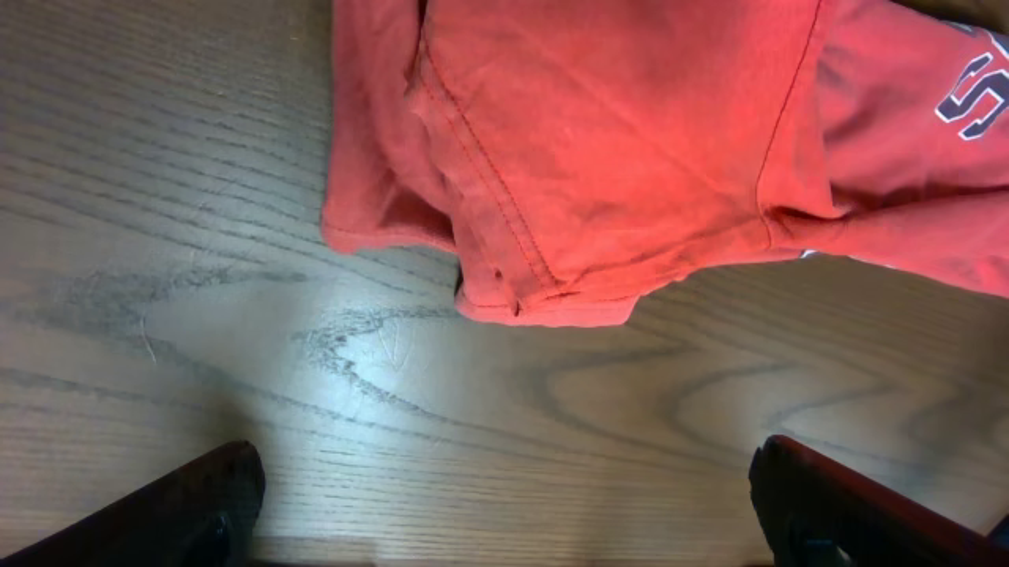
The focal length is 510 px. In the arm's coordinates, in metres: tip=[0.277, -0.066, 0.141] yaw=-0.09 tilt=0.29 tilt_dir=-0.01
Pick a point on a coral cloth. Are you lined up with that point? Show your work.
Coral cloth: pixel (607, 144)
Where the gripper would land: (416, 235)
Offset right in the image ≈ 0.071 m
Offset up in the image ≈ 0.039 m
Image right, in the arm's axes = (cos(yaw), sin(yaw)) = (cos(-0.09), sin(-0.09)) = (0.996, -0.090)
Image up, in the arm's axes = (-sin(yaw), cos(yaw)) = (0.090, 0.996)
Move = offset right × image right + offset up × image up = 0.071 × (0.996, -0.090) + 0.039 × (0.090, 0.996) = (0.074, 0.032) m
New position = tip + move = (0.277, -0.066) + (0.074, 0.032) = (0.351, -0.034) m
Length of the move = √(0.074² + 0.032²) = 0.081 m
Lined up (within 0.02 m)? 0.081 ≥ 0.02, so no
